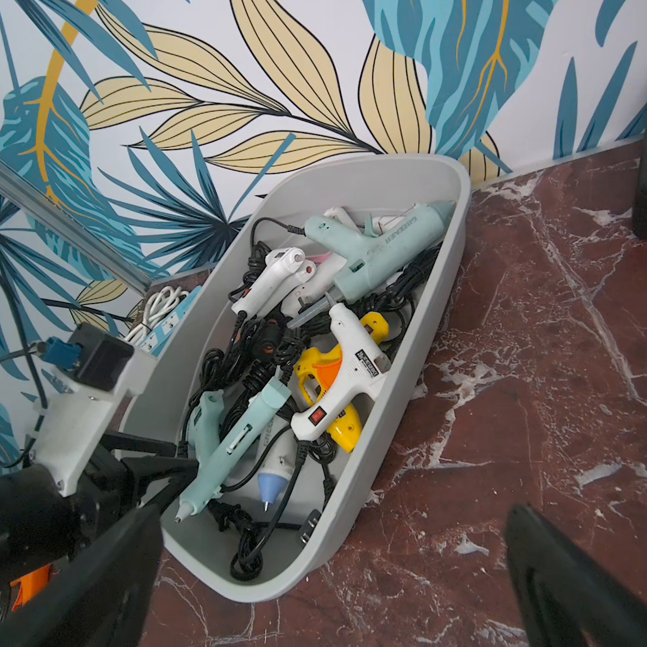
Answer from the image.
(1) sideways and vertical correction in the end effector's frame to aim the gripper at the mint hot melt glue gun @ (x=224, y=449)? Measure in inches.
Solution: Left: 4.1 in; down: 7.0 in
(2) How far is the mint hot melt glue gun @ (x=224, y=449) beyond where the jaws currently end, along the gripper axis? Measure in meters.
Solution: Roughly 0.202 m
